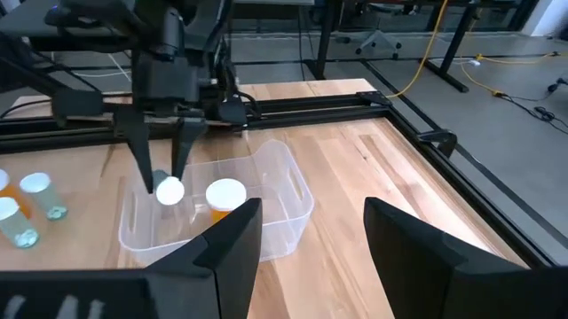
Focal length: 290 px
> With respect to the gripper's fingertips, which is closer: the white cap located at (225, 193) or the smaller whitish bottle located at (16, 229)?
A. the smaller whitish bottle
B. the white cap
B
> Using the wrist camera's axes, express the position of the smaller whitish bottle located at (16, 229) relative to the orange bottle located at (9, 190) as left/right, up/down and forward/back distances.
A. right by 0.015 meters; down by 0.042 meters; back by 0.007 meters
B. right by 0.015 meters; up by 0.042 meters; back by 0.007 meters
A
